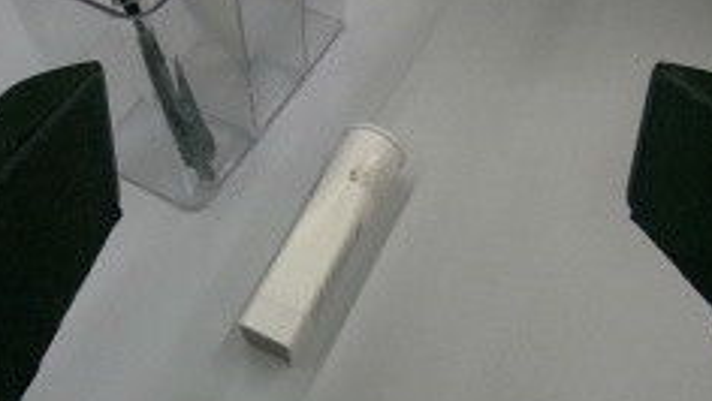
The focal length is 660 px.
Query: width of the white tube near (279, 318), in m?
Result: ~0.020 m
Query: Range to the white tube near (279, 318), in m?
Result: ~0.208 m
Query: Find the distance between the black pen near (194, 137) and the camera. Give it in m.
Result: ~0.231 m
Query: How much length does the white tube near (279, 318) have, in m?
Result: ~0.088 m
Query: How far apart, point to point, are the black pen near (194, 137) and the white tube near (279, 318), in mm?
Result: ~69 mm
